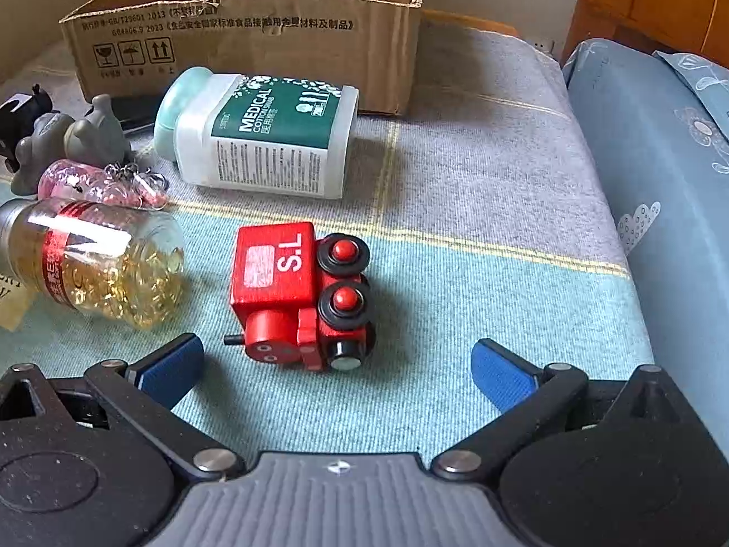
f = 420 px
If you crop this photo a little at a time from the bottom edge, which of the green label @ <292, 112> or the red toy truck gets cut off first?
the red toy truck
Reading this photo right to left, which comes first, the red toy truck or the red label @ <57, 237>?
the red toy truck
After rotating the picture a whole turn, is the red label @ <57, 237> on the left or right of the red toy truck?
left
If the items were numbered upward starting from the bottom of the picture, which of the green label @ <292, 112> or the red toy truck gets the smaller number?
the red toy truck
